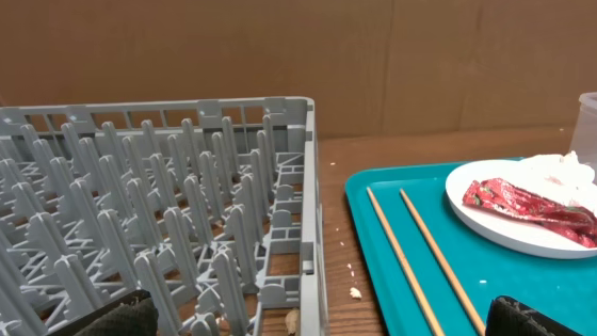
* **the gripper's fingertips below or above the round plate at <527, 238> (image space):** Below.
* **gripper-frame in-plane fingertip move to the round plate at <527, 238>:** 21.1 centimetres to the right, 13.2 centimetres down.
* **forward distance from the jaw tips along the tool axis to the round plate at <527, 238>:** 22.6 centimetres.
